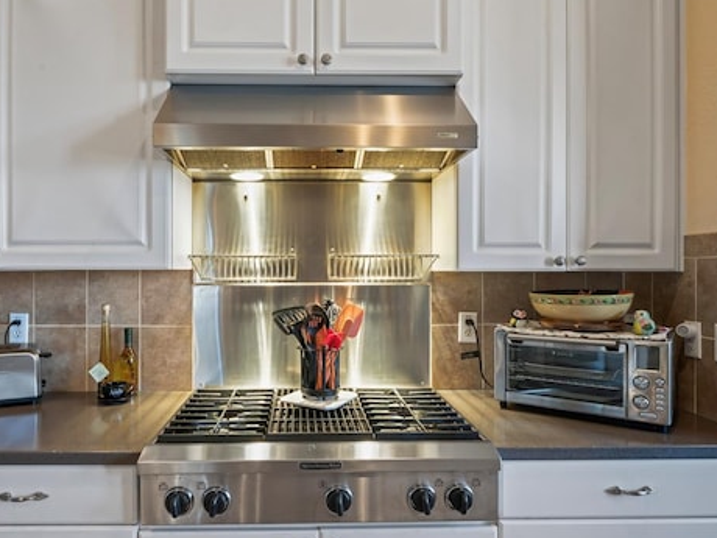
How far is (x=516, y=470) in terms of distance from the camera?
1358 mm

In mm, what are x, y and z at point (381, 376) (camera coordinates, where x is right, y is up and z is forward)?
(80, -404, 1967)

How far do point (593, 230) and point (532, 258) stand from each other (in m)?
0.21

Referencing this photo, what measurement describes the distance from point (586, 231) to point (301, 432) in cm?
108

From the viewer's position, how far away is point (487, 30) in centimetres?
165

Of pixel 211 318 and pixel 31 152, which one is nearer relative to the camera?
pixel 31 152

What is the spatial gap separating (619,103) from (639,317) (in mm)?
668

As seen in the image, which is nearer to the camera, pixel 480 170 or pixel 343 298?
pixel 480 170

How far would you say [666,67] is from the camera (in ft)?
5.62

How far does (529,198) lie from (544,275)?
423 mm

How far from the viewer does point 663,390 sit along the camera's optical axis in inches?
59.4

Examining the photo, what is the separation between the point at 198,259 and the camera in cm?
187

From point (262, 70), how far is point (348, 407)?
3.51ft

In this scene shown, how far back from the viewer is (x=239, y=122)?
1.39 metres

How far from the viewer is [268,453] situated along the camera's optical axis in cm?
128

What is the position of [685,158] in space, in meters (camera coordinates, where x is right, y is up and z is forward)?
(1.02, 0.35, 1.72)

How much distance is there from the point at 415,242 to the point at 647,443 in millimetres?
958

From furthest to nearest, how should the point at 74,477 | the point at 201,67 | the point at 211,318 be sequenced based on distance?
1. the point at 211,318
2. the point at 201,67
3. the point at 74,477

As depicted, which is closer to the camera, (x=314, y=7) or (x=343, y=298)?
(x=314, y=7)

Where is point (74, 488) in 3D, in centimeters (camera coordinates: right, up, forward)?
(-70, -54, 123)

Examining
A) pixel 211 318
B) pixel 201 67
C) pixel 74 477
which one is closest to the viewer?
pixel 74 477

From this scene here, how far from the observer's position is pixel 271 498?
1.26 m

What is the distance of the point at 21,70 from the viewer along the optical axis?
58.7 inches
